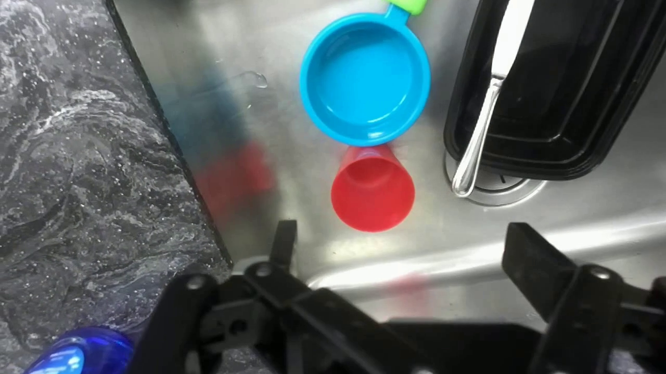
For this image, determine the depth of the red cup at (372, 195).
A. 0.283 metres
B. 0.401 metres
-> B. 0.401 metres
Edge to edge, how wide is the red cup at (372, 195)?
A. 0.226 metres
B. 0.133 metres
C. 0.078 metres
-> C. 0.078 metres
What is the direct line distance between the blue round dish at (364, 78) and the blue bottle at (86, 353)?
A. 0.361 metres
B. 0.171 metres
-> A. 0.361 metres
